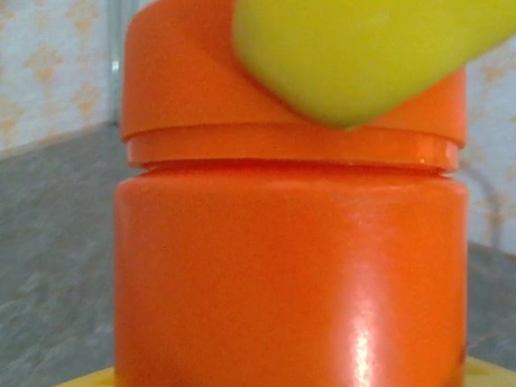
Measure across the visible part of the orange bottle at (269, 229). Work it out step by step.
Real span ~ 4.9 cm
Edges: (114, 229), (466, 229)
Span in pixels = 466 - 114 = 352 px
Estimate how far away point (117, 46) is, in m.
0.706
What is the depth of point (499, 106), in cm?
56.1
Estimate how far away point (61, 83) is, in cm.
64.6
